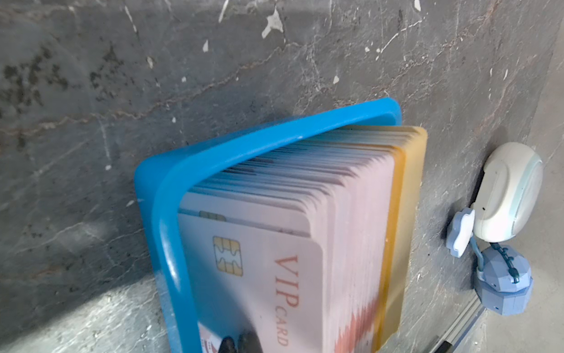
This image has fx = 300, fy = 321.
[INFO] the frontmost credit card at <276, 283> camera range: 3.0 inches
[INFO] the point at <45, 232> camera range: 3.0 inches
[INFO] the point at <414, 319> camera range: 13.1 inches
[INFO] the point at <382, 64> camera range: 6.9 inches
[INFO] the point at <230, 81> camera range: 4.2 inches
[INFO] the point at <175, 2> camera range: 3.4 inches
